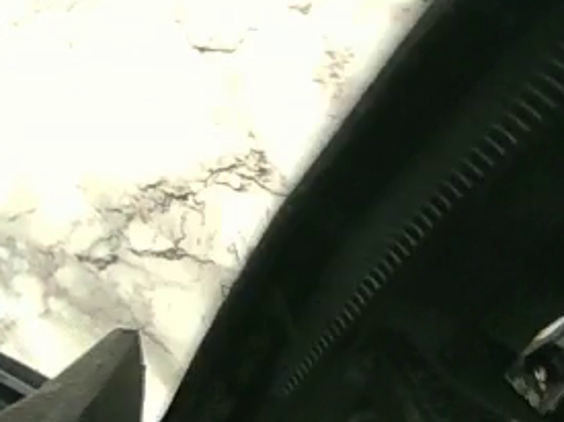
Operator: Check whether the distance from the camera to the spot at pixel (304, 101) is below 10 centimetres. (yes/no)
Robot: no
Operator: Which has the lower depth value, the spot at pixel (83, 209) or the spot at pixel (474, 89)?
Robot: spot at pixel (474, 89)
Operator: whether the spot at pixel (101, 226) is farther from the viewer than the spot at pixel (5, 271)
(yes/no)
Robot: no
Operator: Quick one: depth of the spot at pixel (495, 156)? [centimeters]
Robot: 10.9
